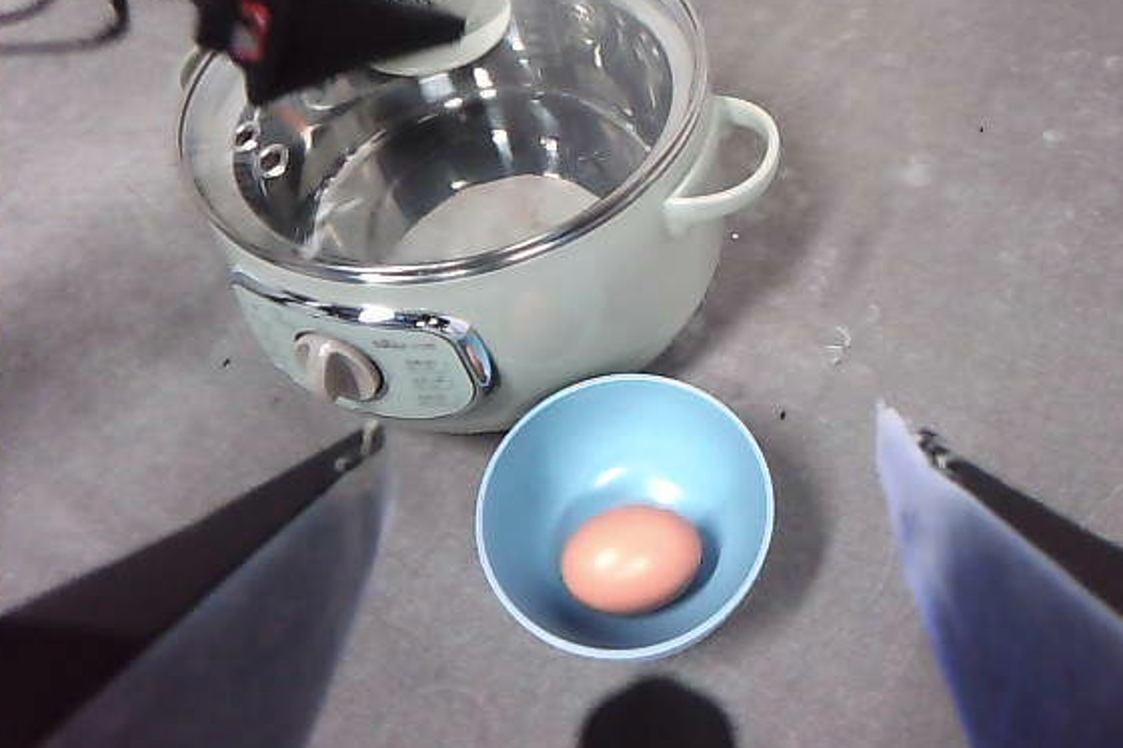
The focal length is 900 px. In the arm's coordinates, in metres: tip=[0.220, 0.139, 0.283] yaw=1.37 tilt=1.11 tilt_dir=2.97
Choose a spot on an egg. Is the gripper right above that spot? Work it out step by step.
Egg: at (631, 557)
Spot straight below the gripper: below the picture
Error right in the picture ~ -0.014 m
Error up in the picture ~ 0.091 m
Picture right, in the arm's axes = (cos(yaw), sin(yaw)) = (cos(1.37), sin(1.37)) = (0.199, 0.980)
Picture up, in the arm's axes = (-sin(yaw), cos(yaw)) = (-0.980, 0.199)
Move = error right * picture right + error up * picture up = -0.014 * (0.199, 0.980) + 0.091 * (-0.980, 0.199) = (-0.092, 0.004) m
New position = tip + move = (0.220, 0.139) + (-0.092, 0.004) = (0.128, 0.143) m
Distance to move = sqrt((-0.092)**2 + 0.004**2) = 0.092 m
Lined up (within 0.02 m)? 0.092 >= 0.02, so no
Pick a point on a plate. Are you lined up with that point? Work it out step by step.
Plate: at (511, 479)
Spot straight below the gripper: below the picture
Error right in the picture ~ -0.066 m
Error up in the picture ~ 0.125 m
Picture right, in the arm's axes = (cos(yaw), sin(yaw)) = (cos(1.37), sin(1.37)) = (0.199, 0.980)
Picture up, in the arm's axes = (-sin(yaw), cos(yaw)) = (-0.980, 0.199)
Move = error right * picture right + error up * picture up = -0.066 * (0.199, 0.980) + 0.125 * (-0.980, 0.199) = (-0.136, -0.040) m
New position = tip + move = (0.220, 0.139) + (-0.136, -0.040) = (0.084, 0.099) m
Distance to move = sqrt((-0.136)**2 + (-0.040)**2) = 0.142 m
Lined up (within 0.02 m)? 0.142 >= 0.02, so no
